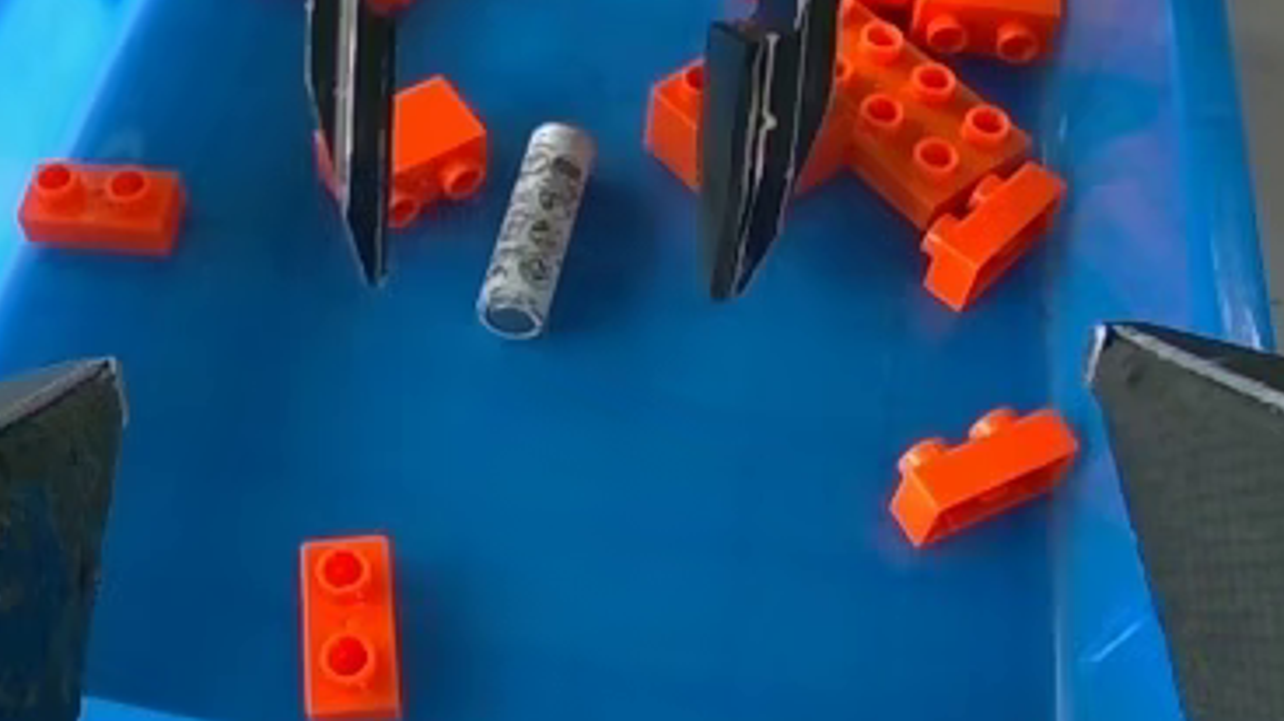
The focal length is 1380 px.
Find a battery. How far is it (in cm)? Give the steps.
Position in the image: (530, 229)
Endpoints: (504, 337), (568, 122)
Apparent size = √((568 - 504)² + (337 - 122)²) = 224 px
True size ≈ 4.4 cm
Distance = focal length × true size / apparent size = 1380 × 4.4 / 224 = 27.1 cm
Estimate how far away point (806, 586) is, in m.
0.23
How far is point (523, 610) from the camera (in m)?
0.23
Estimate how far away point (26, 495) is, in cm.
8.0
